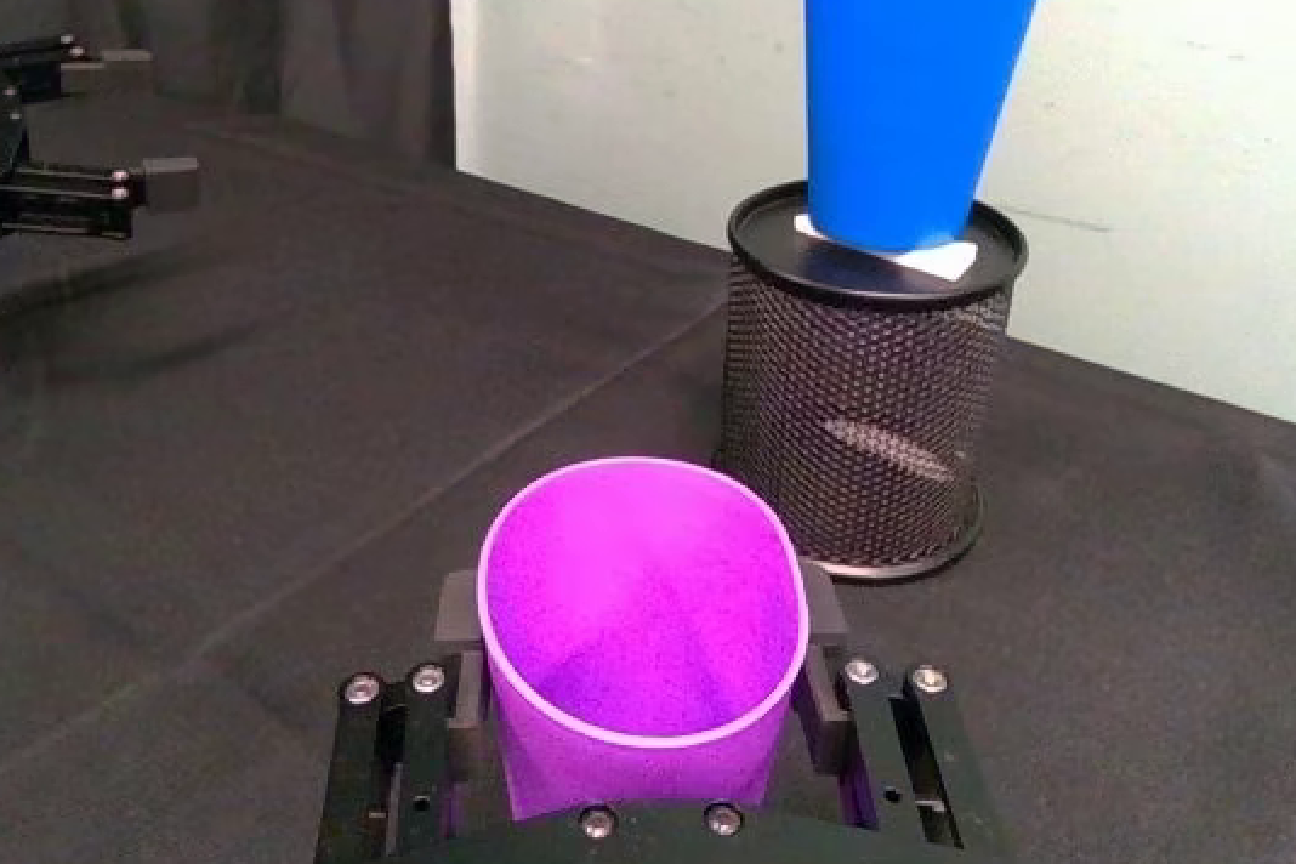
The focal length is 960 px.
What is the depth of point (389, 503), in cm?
32.0
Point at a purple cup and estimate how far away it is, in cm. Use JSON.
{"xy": [644, 610], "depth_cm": 17.2}
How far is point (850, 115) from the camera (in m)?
0.251
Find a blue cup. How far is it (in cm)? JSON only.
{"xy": [918, 8], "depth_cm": 22.9}
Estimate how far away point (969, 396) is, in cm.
26.4
